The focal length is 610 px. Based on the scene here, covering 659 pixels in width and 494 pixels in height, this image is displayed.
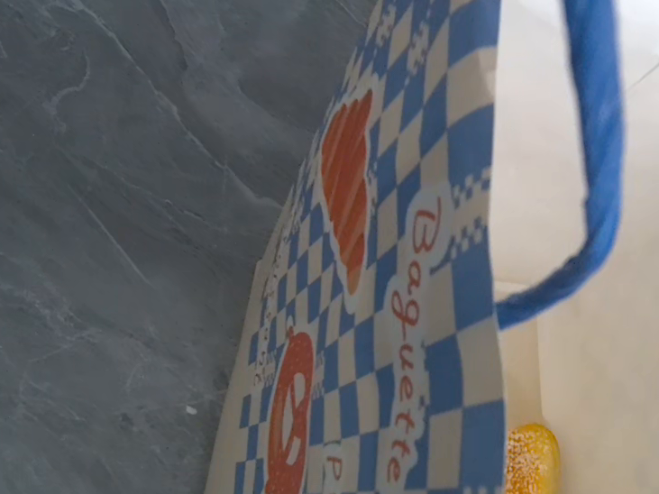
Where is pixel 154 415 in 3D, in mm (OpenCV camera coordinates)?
(-87, 84, 337)

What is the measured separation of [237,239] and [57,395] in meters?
0.119

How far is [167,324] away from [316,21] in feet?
0.723

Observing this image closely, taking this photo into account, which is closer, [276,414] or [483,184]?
[483,184]

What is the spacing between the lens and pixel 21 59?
1.263ft

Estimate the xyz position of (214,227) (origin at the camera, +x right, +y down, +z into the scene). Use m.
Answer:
(-0.062, -0.009, 0.378)

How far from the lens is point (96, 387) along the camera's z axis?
1.102ft

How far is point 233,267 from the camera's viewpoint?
1.222ft

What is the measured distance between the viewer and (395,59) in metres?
0.137

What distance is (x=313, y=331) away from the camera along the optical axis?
177 millimetres

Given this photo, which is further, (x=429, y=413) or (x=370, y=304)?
(x=370, y=304)

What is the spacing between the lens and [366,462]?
4.67 inches

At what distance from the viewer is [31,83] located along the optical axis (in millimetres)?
382

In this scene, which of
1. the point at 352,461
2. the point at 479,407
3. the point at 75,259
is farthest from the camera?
the point at 75,259

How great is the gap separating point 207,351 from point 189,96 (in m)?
0.147

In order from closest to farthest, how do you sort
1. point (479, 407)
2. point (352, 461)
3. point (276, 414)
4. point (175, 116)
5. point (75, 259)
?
point (479, 407)
point (352, 461)
point (276, 414)
point (75, 259)
point (175, 116)

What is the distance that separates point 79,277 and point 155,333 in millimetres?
46

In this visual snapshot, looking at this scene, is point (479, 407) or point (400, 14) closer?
point (479, 407)

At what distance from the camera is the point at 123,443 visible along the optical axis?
33.0 cm

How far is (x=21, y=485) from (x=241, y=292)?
13.5cm

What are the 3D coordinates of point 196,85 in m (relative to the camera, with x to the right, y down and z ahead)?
(-0.075, -0.090, 0.406)

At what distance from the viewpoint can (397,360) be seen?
0.364 feet

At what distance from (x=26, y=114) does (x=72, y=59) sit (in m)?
0.041
